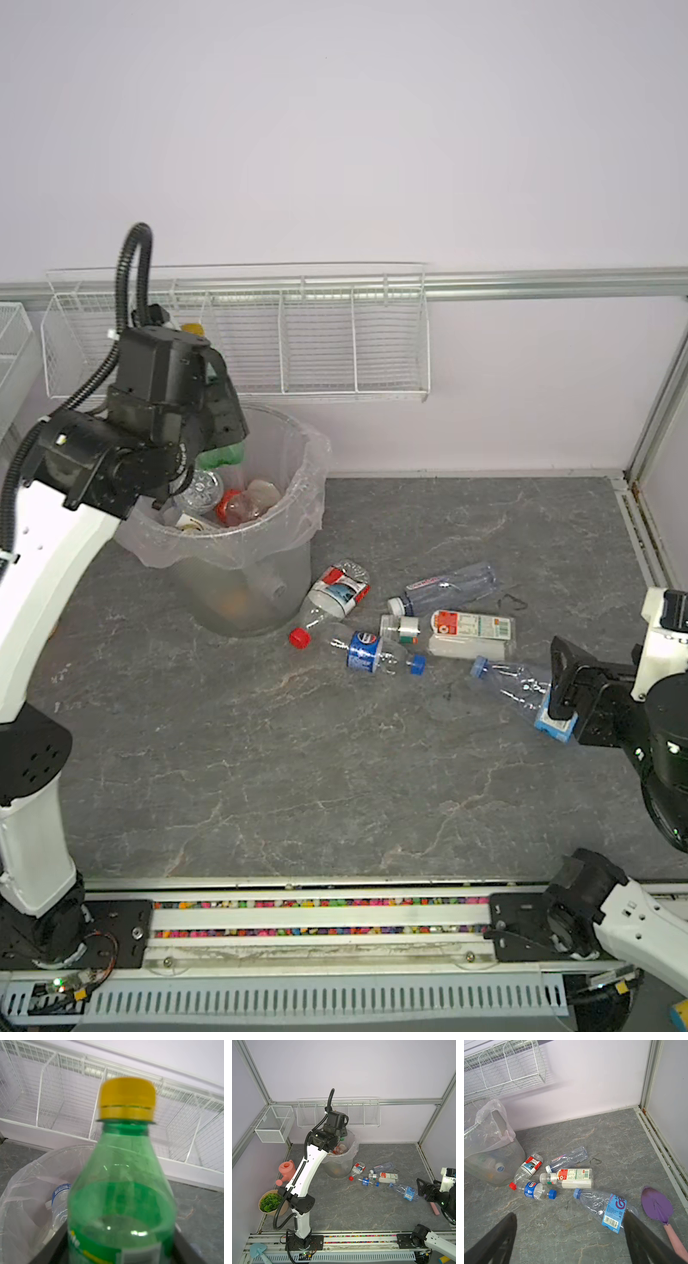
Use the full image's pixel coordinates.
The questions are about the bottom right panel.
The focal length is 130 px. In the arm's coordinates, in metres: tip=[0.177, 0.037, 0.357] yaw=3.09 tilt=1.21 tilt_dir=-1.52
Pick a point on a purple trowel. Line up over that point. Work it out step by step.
Purple trowel: at (657, 1206)
Spot straight below the gripper: (601, 1255)
Gap right in the image ≈ 0.174 m
Gap up in the image ≈ 0.095 m
Image right, in the arm's axes = (cos(yaw), sin(yaw)) = (cos(3.09), sin(3.09)) = (-0.999, 0.052)
Image up, in the arm's axes = (-sin(yaw), cos(yaw)) = (-0.052, -0.999)
Move = gap right × image right + gap up × image up = 0.174 × (-0.999, 0.052) + 0.095 × (-0.052, -0.999) = (-0.179, -0.086) m
Goal = tip + move = (0.177, 0.037) + (-0.179, -0.086) = (-0.002, -0.049) m
Distance to move = √((-0.179)² + (-0.086)²) = 0.199 m
Lined up already (within 0.02 m)? 0.199 ≥ 0.02, so no
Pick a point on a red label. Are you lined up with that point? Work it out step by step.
Red label: at (569, 1176)
Spot straight below the gripper: (601, 1255)
Gap right in the image ≈ -0.073 m
Gap up in the image ≈ 0.200 m
Image right, in the arm's axes = (cos(yaw), sin(yaw)) = (cos(3.09), sin(3.09)) = (-0.999, 0.052)
Image up, in the arm's axes = (-sin(yaw), cos(yaw)) = (-0.052, -0.999)
Move = gap right × image right + gap up × image up = -0.073 × (-0.999, 0.052) + 0.200 × (-0.052, -0.999) = (0.063, -0.204) m
Goal = tip + move = (0.177, 0.037) + (0.063, -0.204) = (0.240, -0.167) m
Distance to move = √(0.063² + (-0.204)²) = 0.214 m
Lined up (within 0.02 m)? 0.214 ≥ 0.02, so no
